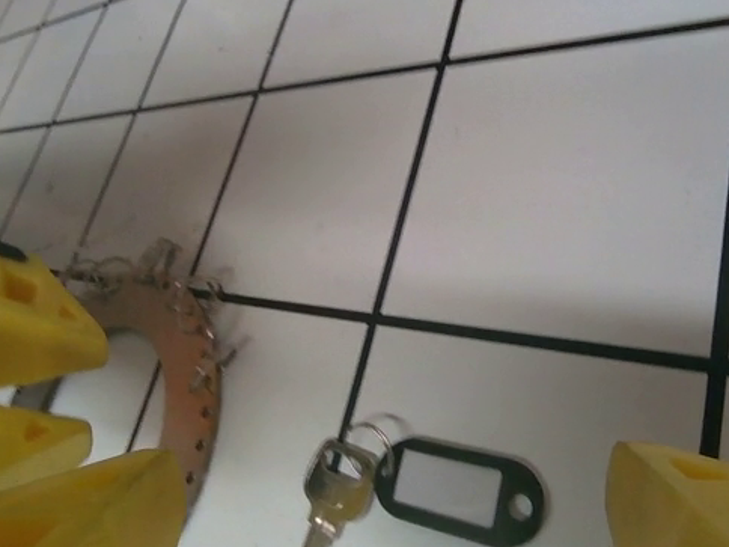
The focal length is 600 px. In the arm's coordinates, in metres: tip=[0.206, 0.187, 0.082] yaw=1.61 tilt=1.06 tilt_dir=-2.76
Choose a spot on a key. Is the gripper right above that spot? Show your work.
Key: pixel (338, 495)
Where the gripper would land: (542, 515)
Offset right in the image ~ -0.062 m
Offset up in the image ~ 0.009 m
Image right, in the arm's axes = (cos(yaw), sin(yaw)) = (cos(1.61), sin(1.61)) = (-0.039, 0.999)
Image up, in the arm's axes = (-sin(yaw), cos(yaw)) = (-0.999, -0.039)
Move = offset right * image right + offset up * image up = -0.062 * (-0.039, 0.999) + 0.009 * (-0.999, -0.039) = (-0.007, -0.062) m
New position = tip + move = (0.206, 0.187) + (-0.007, -0.062) = (0.199, 0.125) m
Distance to move = sqrt((-0.007)**2 + (-0.062)**2) = 0.062 m
Lined up (within 0.02 m)? 0.062 >= 0.02, so no
